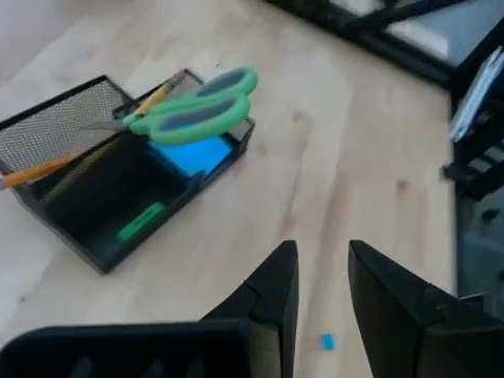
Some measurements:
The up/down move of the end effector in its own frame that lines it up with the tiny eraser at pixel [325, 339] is 19.6 cm down.
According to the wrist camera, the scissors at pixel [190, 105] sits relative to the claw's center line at 3.3 cm up.
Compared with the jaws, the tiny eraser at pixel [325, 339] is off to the right.
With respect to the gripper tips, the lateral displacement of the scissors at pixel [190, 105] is 7.7 cm left.
